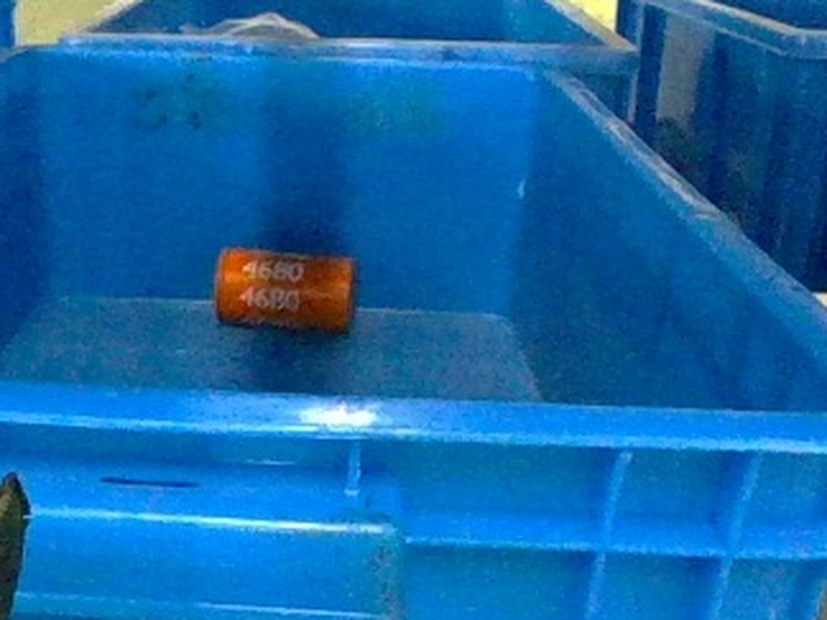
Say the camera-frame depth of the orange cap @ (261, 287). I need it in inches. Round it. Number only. 23
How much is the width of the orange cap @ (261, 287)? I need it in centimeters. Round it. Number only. 4
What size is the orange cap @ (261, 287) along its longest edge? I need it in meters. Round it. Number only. 0.08
